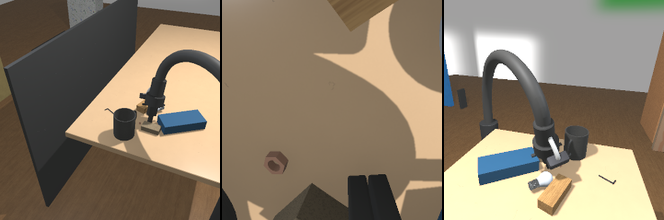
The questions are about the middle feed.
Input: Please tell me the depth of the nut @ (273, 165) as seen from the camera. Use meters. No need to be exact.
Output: 0.11 meters.
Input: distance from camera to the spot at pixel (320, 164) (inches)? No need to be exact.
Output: 4 inches.
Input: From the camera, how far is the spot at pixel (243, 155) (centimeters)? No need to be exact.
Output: 11 centimeters.
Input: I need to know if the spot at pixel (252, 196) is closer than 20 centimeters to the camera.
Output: Yes.
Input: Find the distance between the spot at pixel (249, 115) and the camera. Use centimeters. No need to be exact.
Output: 10 centimeters.
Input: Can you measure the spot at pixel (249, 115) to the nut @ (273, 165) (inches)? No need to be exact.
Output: 1 inch.
